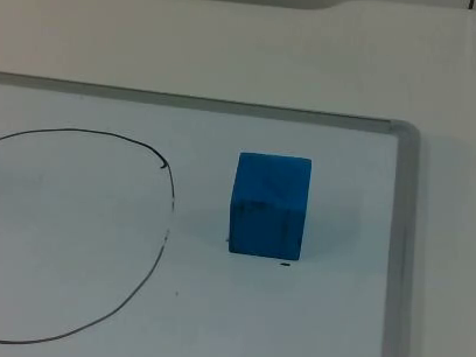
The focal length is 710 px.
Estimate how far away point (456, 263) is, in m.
0.49
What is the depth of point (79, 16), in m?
0.69
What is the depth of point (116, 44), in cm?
66.2
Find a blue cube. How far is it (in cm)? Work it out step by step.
Location: (270, 189)
Edges: (262, 255), (275, 156)
Apparent size = √((275 - 262)² + (255 - 156)²) = 100 px
Real size ≈ 6.7 cm
Depth = focal length × real size / apparent size = 710 × 6.7 / 100 = 47.6 cm
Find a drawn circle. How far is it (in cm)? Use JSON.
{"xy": [47, 229], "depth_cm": 50.4}
